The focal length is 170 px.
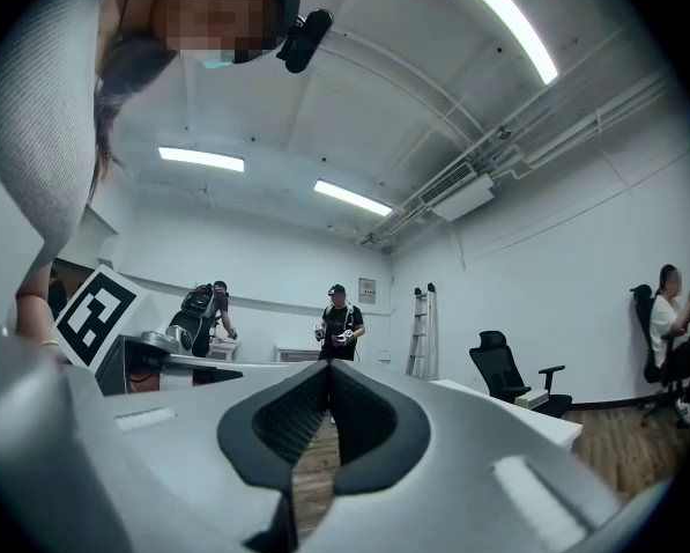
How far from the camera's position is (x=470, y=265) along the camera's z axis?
224.8 cm

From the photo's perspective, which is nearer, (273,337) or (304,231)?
(273,337)

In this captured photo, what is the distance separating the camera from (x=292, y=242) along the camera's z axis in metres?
3.070

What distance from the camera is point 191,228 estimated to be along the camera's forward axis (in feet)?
7.563

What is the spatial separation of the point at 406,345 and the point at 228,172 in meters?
4.153

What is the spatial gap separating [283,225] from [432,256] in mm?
2738

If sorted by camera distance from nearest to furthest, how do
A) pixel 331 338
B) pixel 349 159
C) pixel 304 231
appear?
pixel 331 338 → pixel 349 159 → pixel 304 231

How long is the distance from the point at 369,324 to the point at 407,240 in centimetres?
186.5

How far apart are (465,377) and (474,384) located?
6.24 inches

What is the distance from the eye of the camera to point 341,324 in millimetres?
1786

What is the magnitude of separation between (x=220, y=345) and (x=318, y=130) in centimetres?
276.6

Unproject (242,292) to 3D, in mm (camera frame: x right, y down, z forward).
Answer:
(-1614, 247, 2494)

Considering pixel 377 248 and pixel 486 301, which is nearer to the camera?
pixel 486 301

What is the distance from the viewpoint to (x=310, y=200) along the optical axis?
2.862 m

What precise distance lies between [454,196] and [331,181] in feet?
5.767

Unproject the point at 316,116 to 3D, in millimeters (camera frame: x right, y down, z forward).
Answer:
(-297, -1817, 1564)

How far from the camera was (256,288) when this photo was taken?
2.599 m

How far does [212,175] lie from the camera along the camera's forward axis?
211.2 centimetres

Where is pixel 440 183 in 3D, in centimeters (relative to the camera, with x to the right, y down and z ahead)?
(123.5, -117.9, 196.0)

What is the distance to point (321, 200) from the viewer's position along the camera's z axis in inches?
112.94

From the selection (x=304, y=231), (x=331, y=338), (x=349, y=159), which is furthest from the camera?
(x=304, y=231)

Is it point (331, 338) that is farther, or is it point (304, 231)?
point (304, 231)

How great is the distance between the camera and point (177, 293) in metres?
2.042
